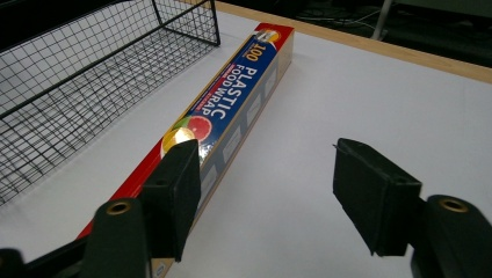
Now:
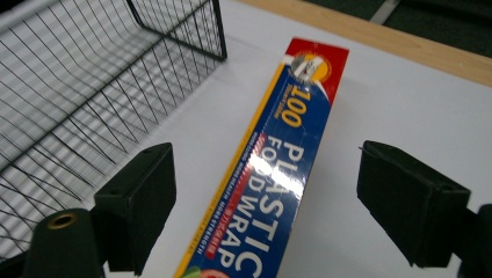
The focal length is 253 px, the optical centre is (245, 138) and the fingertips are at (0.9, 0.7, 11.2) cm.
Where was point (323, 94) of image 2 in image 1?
[273, 47]
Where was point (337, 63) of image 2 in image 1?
[284, 33]
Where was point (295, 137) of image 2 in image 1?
[253, 65]
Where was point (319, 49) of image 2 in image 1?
[274, 27]
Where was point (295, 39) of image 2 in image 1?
[261, 23]
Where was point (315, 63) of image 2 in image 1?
[271, 33]
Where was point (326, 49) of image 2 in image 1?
[279, 27]
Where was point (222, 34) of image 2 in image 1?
[217, 26]
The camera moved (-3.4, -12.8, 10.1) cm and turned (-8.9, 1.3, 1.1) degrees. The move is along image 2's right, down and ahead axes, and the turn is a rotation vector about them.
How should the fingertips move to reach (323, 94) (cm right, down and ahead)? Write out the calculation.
Match in image 1: (273, 47)
Lens distortion: small
Without the rotation = (273, 47) rotated by (8.9, -1.3, -1.1) degrees = (267, -1)
Shift in y = -1 − 94 = -95 px
Pixels from centre = -1 − 138 = -139 px
Depth = (focal length × move down − pixels from centre × move ahead) / shift = (253 × (-12.8) − (-139) × 10.1) / (-95) = (-3238.4 − (-1403.9)) / (-95) = -1834.5 / (-95) = 19.3 cm
Right of the camera = (x − centre x) × depth / focal length = (323 − 245) × 19.3 / 253 = 6.0 cm
Down from the camera = (y − centre y) × depth / focal length = (94 − 138) × 19.3 / 253 = -3.4 cm
From the fingertips = (right, down, depth) − fingertips = (6.0, -3.4, 19.3) − (0.9, 0.7, 11.2) = (5.1, -4.1, 8.1) cm
Between the fingers? no
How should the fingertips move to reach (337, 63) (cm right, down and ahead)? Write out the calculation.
Match in image 1: (284, 33)
Lens distortion: small
Without the rotation = (284, 33) rotated by (8.9, -1.3, -1.1) degrees = (279, -17)
Shift in y = -17 − 63 = -80 px
Pixels from centre = -17 − 138 = -155 px
Depth = (focal length × move down − pixels from centre × move ahead) / shift = (253 × (-12.8) − (-155) × 10.1) / (-80) = (-3238.4 − (-1565.5)) / (-80) = -1672.9 / (-80) = 20.9 cm
Right of the camera = (x − centre x) × depth / focal length = (337 − 245) × 20.9 / 253 = 7.6 cm
Down from the camera = (y − centre y) × depth / focal length = (63 − 138) × 20.9 / 253 = -6.2 cm
From the fingertips = (right, down, depth) − fingertips = (7.6, -6.2, 20.9) − (0.9, 0.7, 11.2) = (6.7, -6.9, 9.7) cm
Between the fingers? no
